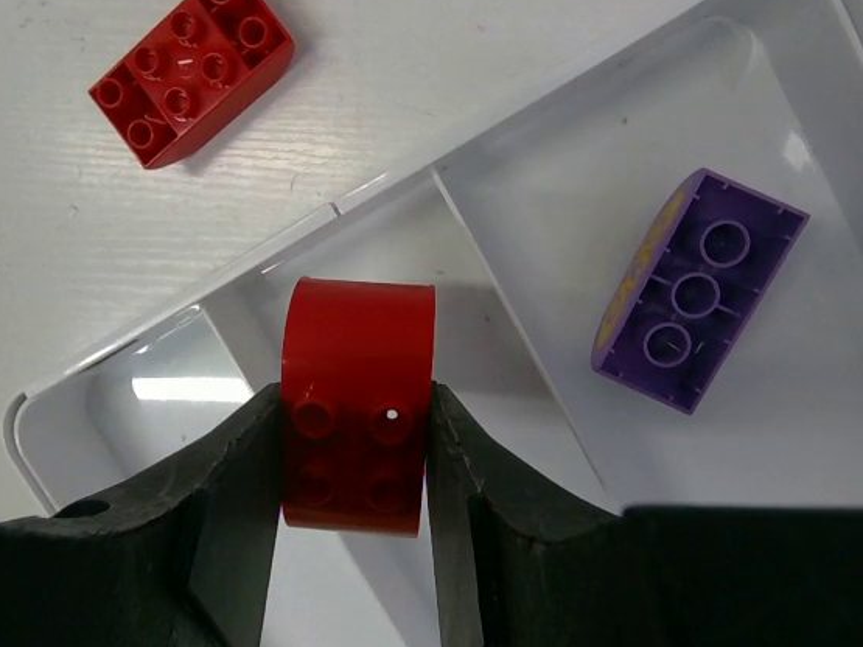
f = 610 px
<question>A person faces the camera. To push the purple lego at pixel (700, 290) toward the rounded red lego at pixel (358, 375), which way should they slide it, their left or right?</question>
<answer>right</answer>
<question>Viewing this image upside down (turned, not mirrored), which side of the purple lego at pixel (700, 290) is the rounded red lego at pixel (358, 375) on, right or left?</question>
<answer>right</answer>
